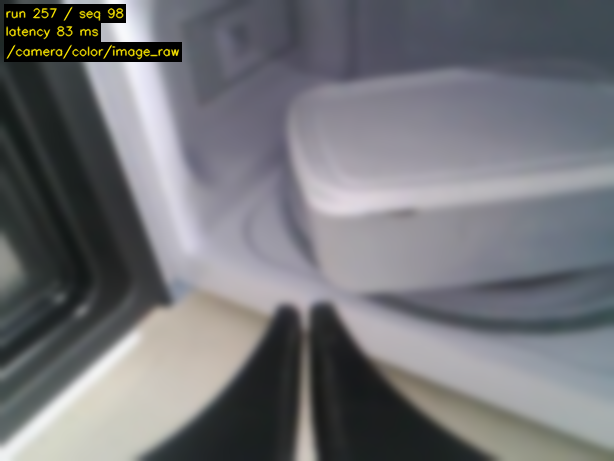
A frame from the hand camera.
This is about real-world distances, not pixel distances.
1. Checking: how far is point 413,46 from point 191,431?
41.6 centimeters
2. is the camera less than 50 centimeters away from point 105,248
yes
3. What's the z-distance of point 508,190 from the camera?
19.6 centimeters
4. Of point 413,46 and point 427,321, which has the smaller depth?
point 427,321
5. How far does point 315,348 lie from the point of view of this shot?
9.3 centimeters
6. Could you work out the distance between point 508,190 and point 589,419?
10.9 centimeters
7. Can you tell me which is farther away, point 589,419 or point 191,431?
point 589,419
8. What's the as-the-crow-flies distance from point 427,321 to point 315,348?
15.4 centimeters
